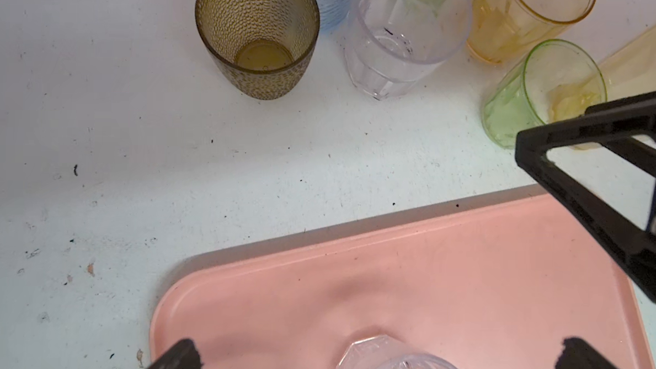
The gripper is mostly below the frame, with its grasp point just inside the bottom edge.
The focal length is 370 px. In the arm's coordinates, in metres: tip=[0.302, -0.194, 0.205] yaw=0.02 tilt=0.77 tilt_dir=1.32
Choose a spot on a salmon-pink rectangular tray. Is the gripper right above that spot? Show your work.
Salmon-pink rectangular tray: at (481, 283)
Spot straight below the gripper: (308, 299)
Error right in the picture ≈ 0.141 m
Error up in the picture ≈ 0.007 m
Picture right, in the arm's axes = (cos(yaw), sin(yaw)) = (cos(0.02), sin(0.02)) = (1.000, 0.020)
Picture up, in the arm's axes = (-sin(yaw), cos(yaw)) = (-0.020, 1.000)
Move = error right × picture right + error up × picture up = 0.141 × (1.000, 0.020) + 0.007 × (-0.020, 1.000) = (0.141, 0.010) m
New position = tip + move = (0.302, -0.194) + (0.141, 0.010) = (0.443, -0.184) m
Length of the move = √(0.141² + 0.010²) = 0.141 m
Lined up (within 0.02 m)? 0.141 ≥ 0.02, so no
